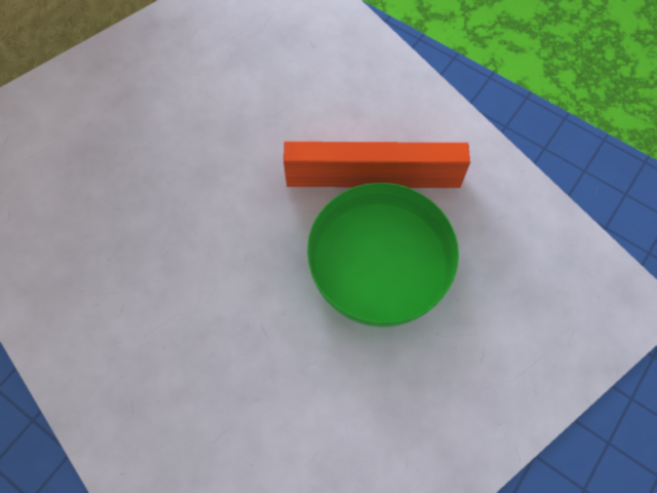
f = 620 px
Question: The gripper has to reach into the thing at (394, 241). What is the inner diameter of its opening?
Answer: roughly 117 mm

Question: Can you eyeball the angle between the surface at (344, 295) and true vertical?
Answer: roughly 90 degrees

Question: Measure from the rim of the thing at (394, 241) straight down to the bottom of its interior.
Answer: roughly 27 mm

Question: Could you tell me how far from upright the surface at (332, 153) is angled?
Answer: roughly 90 degrees

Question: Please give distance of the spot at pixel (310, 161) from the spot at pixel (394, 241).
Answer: roughly 96 mm

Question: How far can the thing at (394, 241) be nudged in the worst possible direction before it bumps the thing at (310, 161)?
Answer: roughly 12 mm

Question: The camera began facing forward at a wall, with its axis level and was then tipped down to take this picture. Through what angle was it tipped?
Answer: roughly 67 degrees

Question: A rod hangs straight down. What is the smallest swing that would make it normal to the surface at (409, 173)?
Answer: roughly 90 degrees

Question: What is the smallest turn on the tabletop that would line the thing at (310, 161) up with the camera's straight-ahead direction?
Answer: roughly 89 degrees

